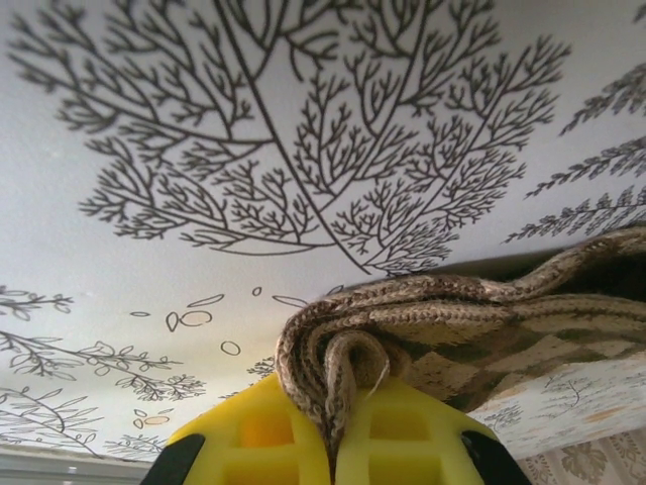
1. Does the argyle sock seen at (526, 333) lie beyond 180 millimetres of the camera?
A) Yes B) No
B
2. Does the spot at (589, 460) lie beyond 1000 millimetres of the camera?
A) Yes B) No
B
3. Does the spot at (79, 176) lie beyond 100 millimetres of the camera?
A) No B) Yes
A
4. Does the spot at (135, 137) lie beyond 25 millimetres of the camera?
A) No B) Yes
B
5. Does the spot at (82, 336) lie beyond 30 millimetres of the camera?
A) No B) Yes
B
